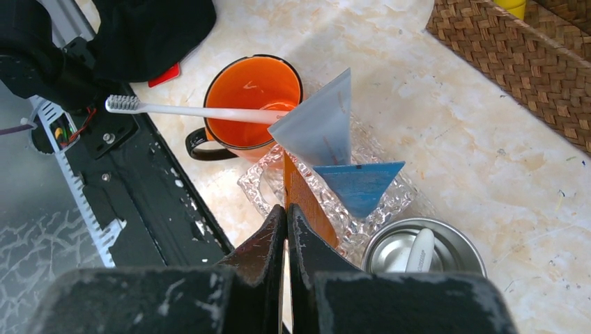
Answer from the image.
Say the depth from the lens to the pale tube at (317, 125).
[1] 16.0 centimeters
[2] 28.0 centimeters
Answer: 1
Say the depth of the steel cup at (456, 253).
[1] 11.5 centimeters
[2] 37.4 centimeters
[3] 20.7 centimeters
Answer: 3
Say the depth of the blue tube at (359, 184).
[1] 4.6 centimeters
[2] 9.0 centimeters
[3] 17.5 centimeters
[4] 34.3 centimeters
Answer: 3
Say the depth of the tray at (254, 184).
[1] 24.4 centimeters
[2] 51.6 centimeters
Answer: 1
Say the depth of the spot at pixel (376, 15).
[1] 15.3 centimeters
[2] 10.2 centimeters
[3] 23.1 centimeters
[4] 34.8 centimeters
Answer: 4
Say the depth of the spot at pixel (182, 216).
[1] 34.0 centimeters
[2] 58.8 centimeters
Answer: 1
